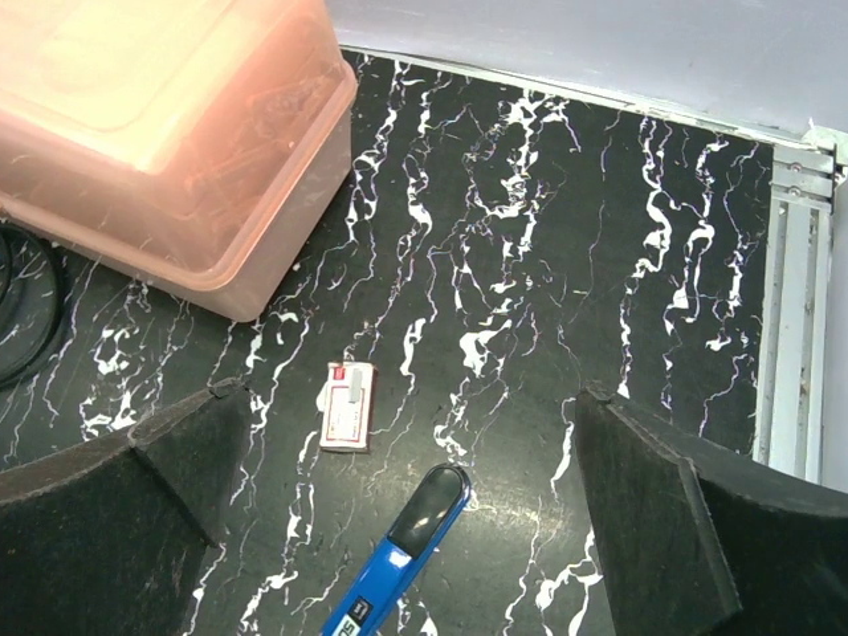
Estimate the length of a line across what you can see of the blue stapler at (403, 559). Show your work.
Real span ≈ 3.2 cm
Endpoints: (380, 543), (419, 570)
Apparent span = √((419 - 380)² + (570 - 543)²) = 47 px
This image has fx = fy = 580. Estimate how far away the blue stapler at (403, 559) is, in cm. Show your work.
Depth = focal length · real span / apparent span = 580 · 3.2 / 47 = 39.5 cm
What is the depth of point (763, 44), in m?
0.51
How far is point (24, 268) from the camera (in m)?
0.50
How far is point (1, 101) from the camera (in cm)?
31.0
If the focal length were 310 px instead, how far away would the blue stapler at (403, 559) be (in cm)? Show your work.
Depth = focal length · real span / apparent span = 310 · 3.2 / 47 = 21.1 cm
